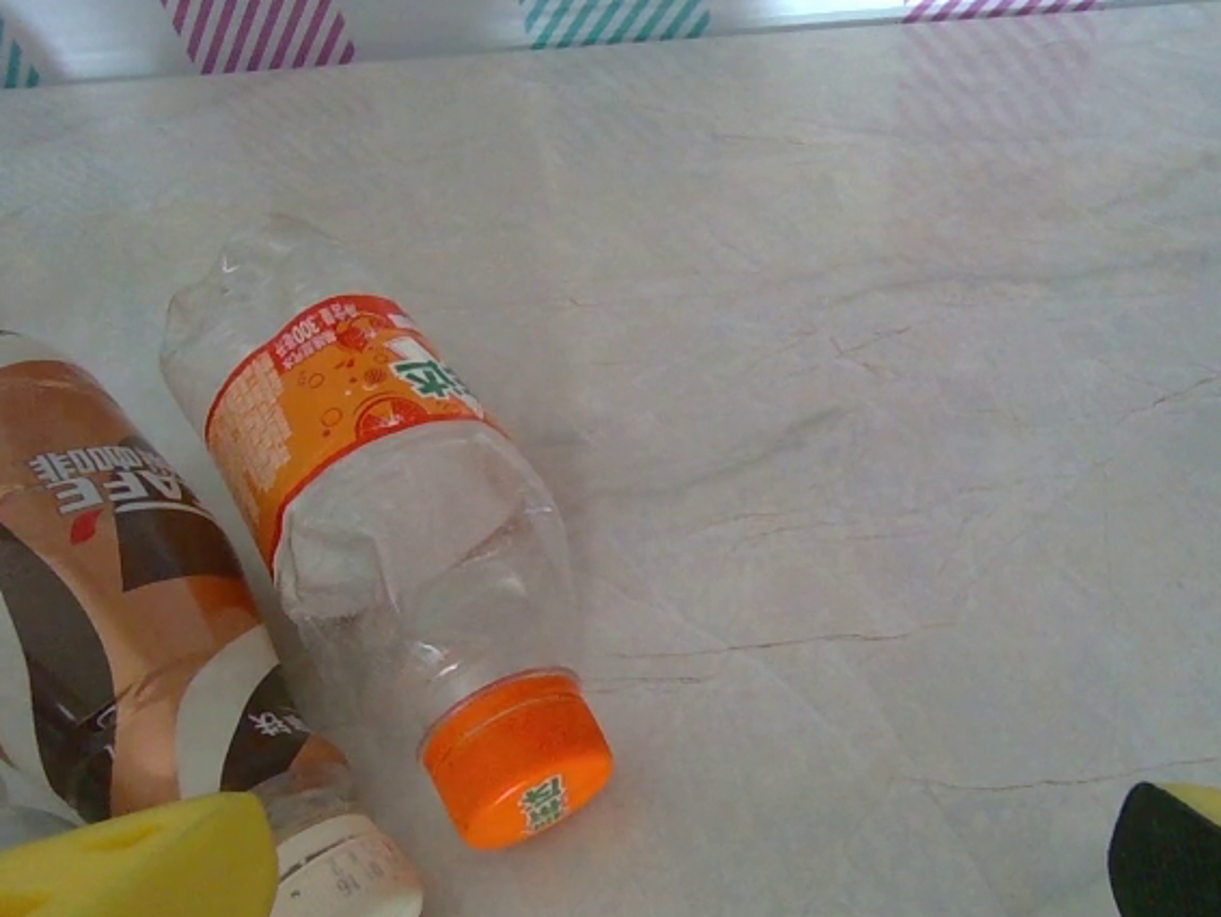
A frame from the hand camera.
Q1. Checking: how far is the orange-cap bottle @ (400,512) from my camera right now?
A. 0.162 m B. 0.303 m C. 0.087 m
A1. A.

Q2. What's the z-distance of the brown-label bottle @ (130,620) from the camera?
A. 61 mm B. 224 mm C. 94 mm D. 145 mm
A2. D.

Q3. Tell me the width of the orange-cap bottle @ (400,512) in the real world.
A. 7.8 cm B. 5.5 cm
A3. B.

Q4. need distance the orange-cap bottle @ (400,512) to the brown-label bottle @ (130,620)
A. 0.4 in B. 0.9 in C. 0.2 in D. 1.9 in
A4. D.

